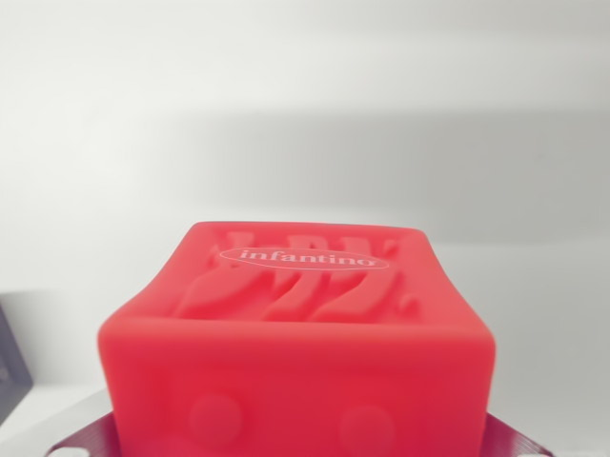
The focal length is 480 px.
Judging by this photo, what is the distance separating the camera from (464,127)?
22.2 centimetres

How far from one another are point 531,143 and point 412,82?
62mm

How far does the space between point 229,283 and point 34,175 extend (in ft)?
0.627

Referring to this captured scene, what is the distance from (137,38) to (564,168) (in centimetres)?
20.2

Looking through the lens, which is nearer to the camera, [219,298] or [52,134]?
[219,298]

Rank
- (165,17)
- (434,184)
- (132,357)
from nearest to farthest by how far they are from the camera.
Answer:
(132,357), (165,17), (434,184)

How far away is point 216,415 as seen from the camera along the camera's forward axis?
0.072 metres

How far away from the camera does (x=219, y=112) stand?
8.67 inches

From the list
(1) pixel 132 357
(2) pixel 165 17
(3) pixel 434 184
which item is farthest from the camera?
(3) pixel 434 184

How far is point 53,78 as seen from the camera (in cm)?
21.6

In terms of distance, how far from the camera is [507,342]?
25.2cm

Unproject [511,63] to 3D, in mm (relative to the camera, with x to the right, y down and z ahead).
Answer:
(87, -73, 214)

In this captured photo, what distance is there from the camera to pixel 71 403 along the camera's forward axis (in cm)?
26.3

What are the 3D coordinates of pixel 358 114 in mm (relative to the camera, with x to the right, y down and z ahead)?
(21, -53, 220)

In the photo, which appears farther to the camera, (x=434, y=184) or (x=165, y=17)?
(x=434, y=184)

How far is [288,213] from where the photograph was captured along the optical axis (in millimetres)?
233

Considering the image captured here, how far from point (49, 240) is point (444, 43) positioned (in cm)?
20.7

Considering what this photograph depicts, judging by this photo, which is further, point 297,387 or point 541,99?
point 541,99

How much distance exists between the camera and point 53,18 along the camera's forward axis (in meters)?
0.209

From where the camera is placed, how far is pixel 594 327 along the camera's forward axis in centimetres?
25.0

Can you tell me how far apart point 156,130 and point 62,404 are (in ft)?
0.523

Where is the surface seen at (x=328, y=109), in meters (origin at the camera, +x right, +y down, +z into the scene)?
(0.007, -0.055, 0.220)
